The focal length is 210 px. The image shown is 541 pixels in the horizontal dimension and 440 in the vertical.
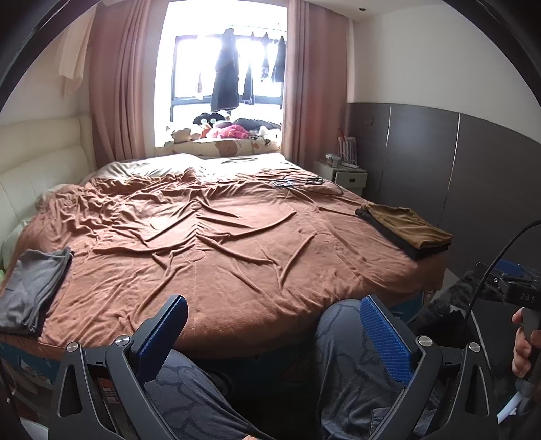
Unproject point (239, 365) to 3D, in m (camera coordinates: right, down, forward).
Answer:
(-0.065, 0.266, 0.362)

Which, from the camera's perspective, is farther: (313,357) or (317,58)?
(317,58)

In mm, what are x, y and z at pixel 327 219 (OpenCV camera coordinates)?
(205, -55, 743)

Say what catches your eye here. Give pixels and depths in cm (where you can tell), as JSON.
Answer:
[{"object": "bed", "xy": [219, 243], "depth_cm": 56.5}, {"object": "folded grey garment", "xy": [31, 287]}]

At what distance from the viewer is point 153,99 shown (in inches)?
50.24

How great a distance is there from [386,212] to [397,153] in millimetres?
1148

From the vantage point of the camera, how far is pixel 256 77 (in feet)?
6.18

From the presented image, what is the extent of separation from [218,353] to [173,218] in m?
0.56

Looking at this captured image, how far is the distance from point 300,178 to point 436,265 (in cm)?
81.0

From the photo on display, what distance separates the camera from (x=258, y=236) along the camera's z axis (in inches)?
24.15

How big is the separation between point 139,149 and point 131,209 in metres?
1.07

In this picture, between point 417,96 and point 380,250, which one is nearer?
point 380,250

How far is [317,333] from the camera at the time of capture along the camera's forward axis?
32.9 centimetres

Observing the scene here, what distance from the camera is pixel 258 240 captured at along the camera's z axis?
23.42 inches

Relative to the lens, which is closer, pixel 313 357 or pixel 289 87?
pixel 313 357

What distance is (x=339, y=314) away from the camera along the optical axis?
0.32 m

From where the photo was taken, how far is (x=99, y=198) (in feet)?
2.58

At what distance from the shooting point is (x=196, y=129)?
5.539ft
